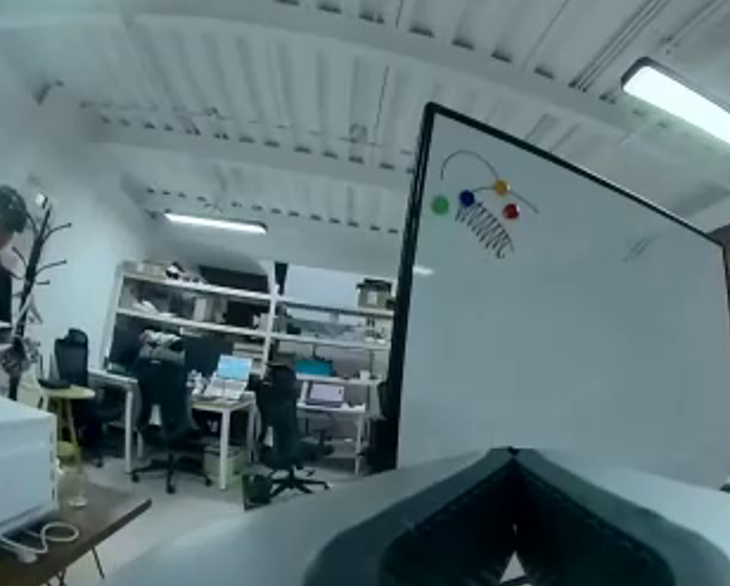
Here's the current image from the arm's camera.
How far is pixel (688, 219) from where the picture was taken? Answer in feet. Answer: 7.4 ft
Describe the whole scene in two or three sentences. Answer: This is an indoor workspace with a ribbed white ceiling and long light fixtures. A large whiteboard with colored dots and dark scribbles stands on the right, while desks with laptops, black office chairs and cluttered shelves fill the back. Part of a person with dark hair is visible at the left edge, near a dark coat stand.
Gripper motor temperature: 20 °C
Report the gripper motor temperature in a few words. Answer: 20 °C
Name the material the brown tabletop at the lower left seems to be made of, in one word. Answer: Wood
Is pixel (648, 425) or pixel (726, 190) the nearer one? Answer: Pixel (648, 425)
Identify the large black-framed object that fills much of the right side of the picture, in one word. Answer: Whiteboard
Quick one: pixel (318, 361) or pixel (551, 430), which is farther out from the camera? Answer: Pixel (318, 361)
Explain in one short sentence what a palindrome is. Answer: A palindrome is a word or phrase that reads the same forwards and backwards.
